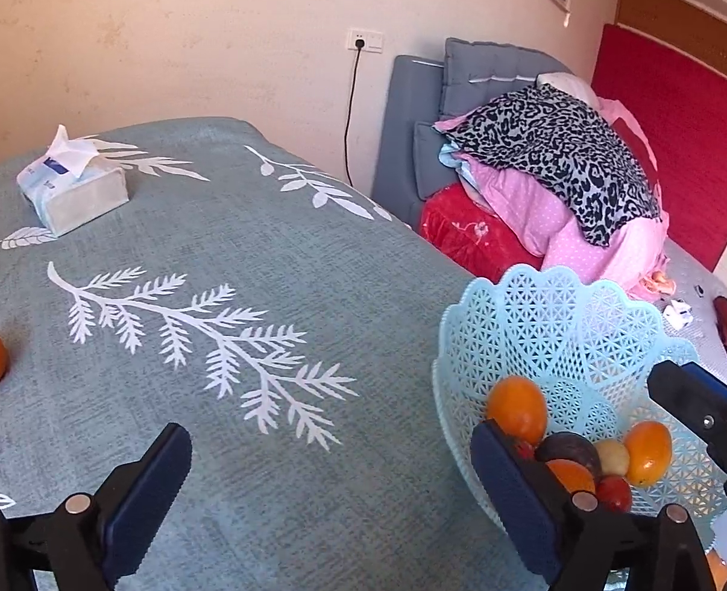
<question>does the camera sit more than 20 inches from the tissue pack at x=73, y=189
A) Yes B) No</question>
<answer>B</answer>
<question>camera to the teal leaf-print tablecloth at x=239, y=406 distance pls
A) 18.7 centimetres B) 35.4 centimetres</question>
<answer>A</answer>
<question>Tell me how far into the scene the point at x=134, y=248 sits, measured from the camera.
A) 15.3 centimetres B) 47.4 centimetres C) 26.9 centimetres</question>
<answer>C</answer>
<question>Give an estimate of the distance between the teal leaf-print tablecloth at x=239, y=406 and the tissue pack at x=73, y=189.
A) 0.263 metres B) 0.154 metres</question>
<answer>A</answer>
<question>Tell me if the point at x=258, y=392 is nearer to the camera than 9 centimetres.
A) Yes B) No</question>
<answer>B</answer>
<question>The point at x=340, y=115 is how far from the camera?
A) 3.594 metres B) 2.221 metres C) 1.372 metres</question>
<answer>C</answer>
